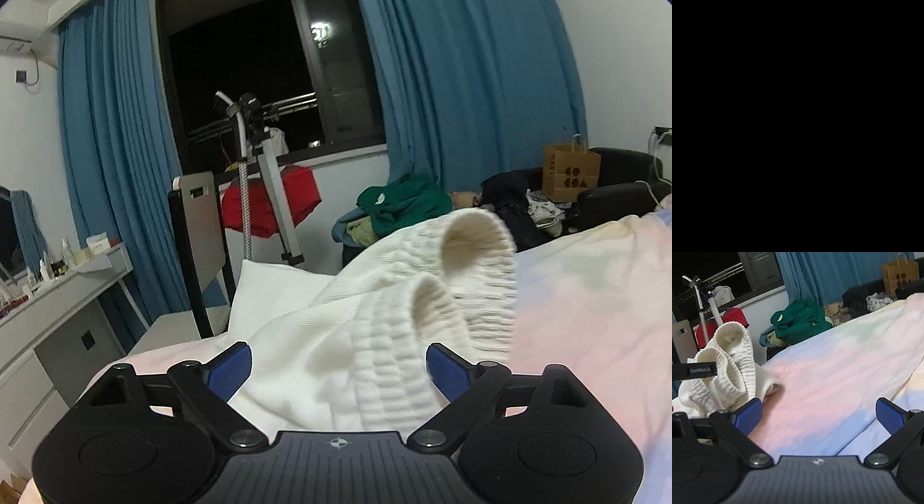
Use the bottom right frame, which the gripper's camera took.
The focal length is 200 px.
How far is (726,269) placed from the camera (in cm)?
173.8

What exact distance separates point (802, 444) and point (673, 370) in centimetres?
22.3

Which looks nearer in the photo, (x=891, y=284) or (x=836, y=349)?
(x=836, y=349)

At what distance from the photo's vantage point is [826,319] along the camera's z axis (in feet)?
4.744

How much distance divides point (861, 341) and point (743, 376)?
13.59 inches

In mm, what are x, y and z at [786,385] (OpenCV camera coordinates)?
(-27, 19, 490)

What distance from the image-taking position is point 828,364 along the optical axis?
0.516 m

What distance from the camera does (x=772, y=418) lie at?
1.332 feet

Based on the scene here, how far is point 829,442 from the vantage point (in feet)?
0.959

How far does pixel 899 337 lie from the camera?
501mm

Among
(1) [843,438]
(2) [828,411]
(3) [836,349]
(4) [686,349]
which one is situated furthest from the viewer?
(4) [686,349]

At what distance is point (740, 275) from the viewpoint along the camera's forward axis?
1774mm

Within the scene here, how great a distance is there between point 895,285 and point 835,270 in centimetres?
56.0

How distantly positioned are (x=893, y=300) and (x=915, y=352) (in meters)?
1.299

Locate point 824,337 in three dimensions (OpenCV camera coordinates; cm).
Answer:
(8.8, -13.5, 65.6)

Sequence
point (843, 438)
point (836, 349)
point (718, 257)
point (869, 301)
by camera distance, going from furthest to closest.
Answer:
1. point (718, 257)
2. point (869, 301)
3. point (836, 349)
4. point (843, 438)

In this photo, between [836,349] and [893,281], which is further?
[893,281]

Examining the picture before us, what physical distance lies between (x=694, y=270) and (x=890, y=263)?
1.934m

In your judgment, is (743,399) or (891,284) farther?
(891,284)

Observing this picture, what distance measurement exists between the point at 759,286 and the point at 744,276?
0.204 meters

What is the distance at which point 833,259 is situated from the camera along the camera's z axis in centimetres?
157.8

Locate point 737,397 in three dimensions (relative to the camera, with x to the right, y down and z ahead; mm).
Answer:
(-115, 39, 375)

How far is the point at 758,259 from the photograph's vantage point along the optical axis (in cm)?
168.7
